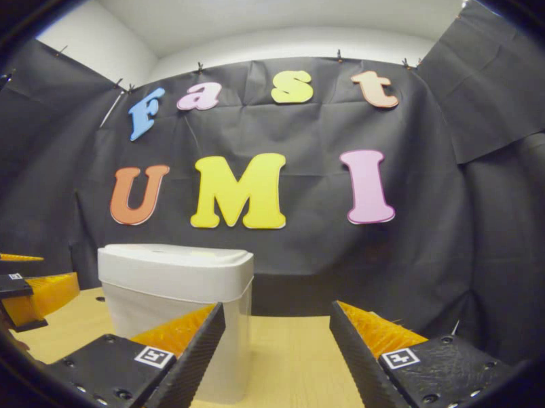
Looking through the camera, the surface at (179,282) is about 20.4 cm away.
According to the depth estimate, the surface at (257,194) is 75.7 cm from the camera.
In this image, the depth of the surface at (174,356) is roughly 6.7 cm.
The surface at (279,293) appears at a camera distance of 66.8 cm.
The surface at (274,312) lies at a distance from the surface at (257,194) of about 47.7 cm.
